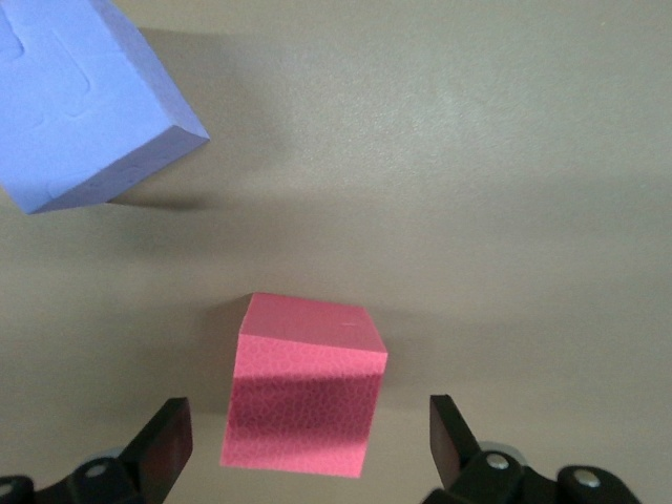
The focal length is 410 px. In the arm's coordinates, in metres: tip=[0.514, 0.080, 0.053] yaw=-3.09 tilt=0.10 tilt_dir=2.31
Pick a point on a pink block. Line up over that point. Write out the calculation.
Pink block: at (311, 357)
Where the gripper would land: (311, 399)
Gap right in the picture ≈ 0.000 m
Gap up in the picture ≈ 0.019 m
Picture right, in the arm's axes = (cos(yaw), sin(yaw)) = (cos(-3.09), sin(-3.09)) = (-0.999, -0.052)
Picture up, in the arm's axes = (-sin(yaw), cos(yaw)) = (0.052, -0.999)
Move = gap right × picture right + gap up × picture up = 0.000 × (-0.999, -0.052) + 0.019 × (0.052, -0.999) = (0.001, -0.019) m
New position = tip + move = (0.514, 0.080) + (0.001, -0.019) = (0.515, 0.061) m
Length of the move = √(0.001² + (-0.019)²) = 0.019 m
Already lined up (within 0.02 m)? 0.019 < 0.02, so yes
